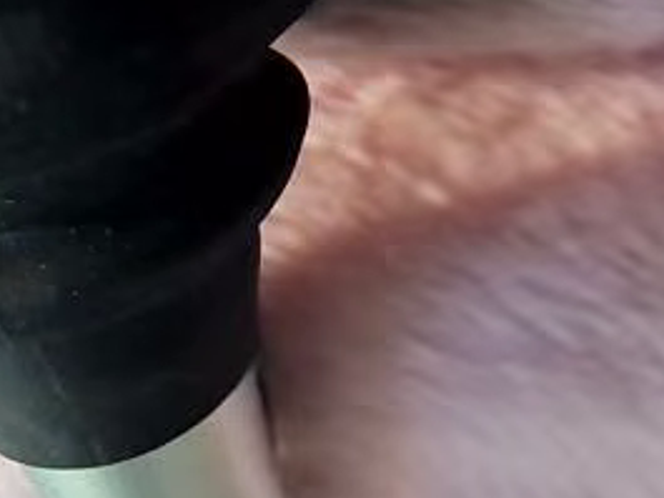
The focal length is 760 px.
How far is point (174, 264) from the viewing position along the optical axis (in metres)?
0.06

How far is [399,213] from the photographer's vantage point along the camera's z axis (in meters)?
0.09

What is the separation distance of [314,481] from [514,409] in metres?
0.03

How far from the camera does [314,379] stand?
0.10 meters

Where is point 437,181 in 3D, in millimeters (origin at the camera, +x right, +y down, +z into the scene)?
(13, -8, 88)

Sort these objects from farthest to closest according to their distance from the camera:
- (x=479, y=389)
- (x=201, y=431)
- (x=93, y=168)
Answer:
(x=479, y=389)
(x=201, y=431)
(x=93, y=168)

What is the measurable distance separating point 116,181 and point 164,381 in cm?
2.2

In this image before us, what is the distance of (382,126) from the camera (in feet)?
0.28

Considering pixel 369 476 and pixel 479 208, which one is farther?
pixel 369 476

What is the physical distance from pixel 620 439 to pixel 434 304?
1.25 inches

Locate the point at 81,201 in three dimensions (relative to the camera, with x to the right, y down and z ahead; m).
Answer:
(-0.018, -0.004, 0.056)

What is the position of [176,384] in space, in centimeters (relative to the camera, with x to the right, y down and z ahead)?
(-1.4, 1.2, 7.0)

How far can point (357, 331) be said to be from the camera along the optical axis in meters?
0.10

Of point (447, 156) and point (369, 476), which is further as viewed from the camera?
point (369, 476)

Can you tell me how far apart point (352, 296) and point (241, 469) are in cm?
2.6

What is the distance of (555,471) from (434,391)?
0.02 m

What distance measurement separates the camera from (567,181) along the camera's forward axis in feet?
0.28

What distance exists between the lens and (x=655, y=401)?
0.10m

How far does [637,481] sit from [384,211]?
0.05m

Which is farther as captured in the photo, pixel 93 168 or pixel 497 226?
pixel 497 226

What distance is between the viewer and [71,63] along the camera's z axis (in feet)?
0.16

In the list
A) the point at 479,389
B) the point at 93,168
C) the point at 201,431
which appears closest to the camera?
the point at 93,168

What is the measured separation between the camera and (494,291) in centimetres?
9.3
